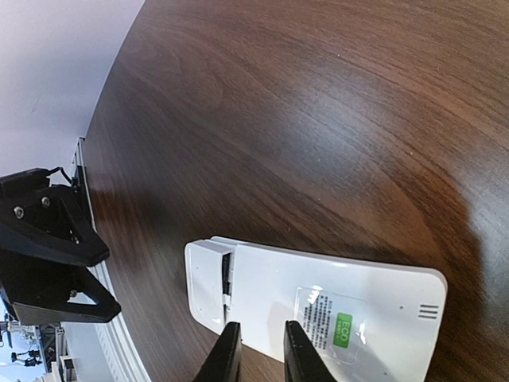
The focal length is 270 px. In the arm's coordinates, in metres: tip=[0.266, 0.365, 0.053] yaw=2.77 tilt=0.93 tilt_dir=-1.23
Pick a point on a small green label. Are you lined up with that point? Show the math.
Small green label: at (343, 321)
Spot straight below the gripper: (315, 314)
Gap right in the image ~ 0.024 m
Gap up in the image ~ 0.003 m
Image right, in the arm's axes = (cos(yaw), sin(yaw)) = (cos(2.77), sin(2.77)) = (-0.932, 0.363)
Image up, in the arm's axes = (-sin(yaw), cos(yaw)) = (-0.363, -0.932)
Move = gap right * image right + gap up * image up = 0.024 * (-0.932, 0.363) + 0.003 * (-0.363, -0.932) = (-0.023, 0.006) m
New position = tip + move = (0.266, 0.365) + (-0.023, 0.006) = (0.243, 0.371) m
Distance to move = sqrt((-0.023)**2 + 0.006**2) = 0.024 m
Lined up (within 0.02 m)? 0.024 >= 0.02, so no
